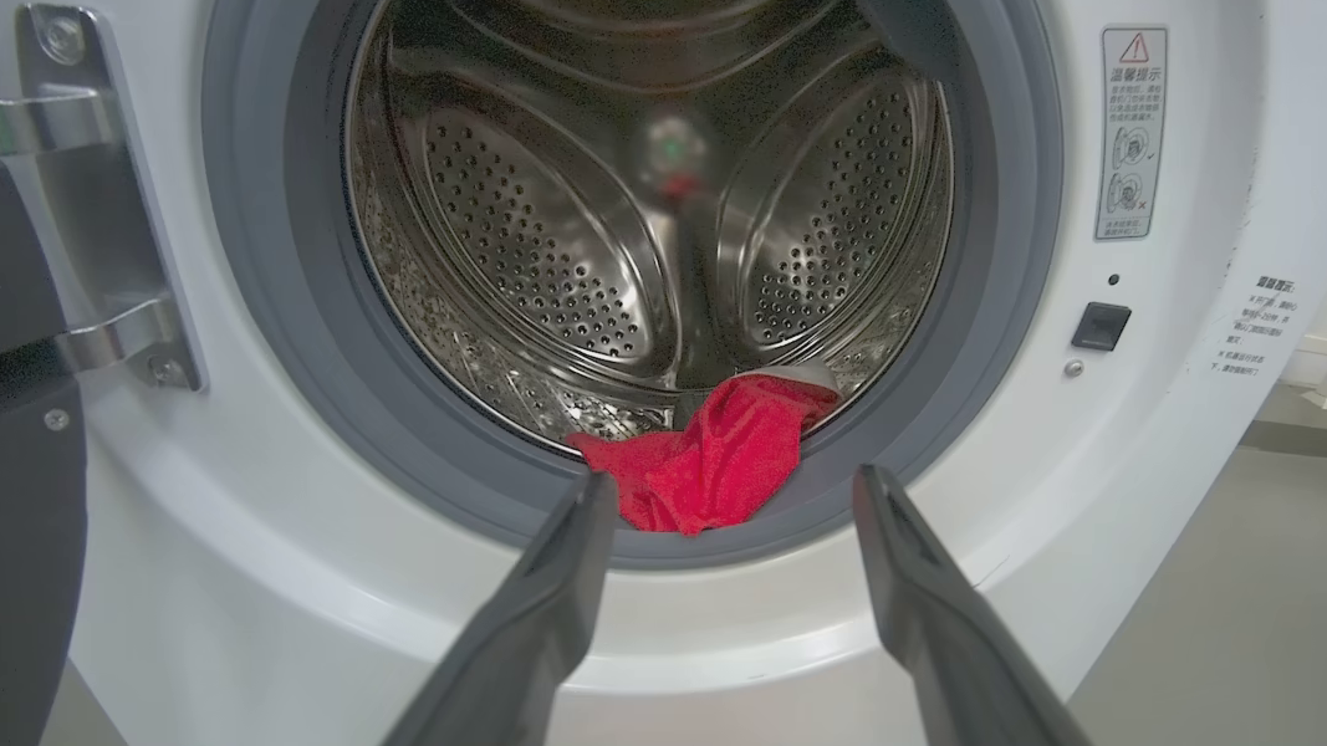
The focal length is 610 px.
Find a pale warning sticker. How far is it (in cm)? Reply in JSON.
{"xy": [1131, 132], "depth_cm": 23.1}
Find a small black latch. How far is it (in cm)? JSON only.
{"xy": [1101, 326], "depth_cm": 27.3}
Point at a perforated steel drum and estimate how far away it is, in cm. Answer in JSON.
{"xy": [541, 233], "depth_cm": 57.3}
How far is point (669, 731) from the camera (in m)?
0.368
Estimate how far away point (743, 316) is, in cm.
61.9
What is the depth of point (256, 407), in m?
0.255
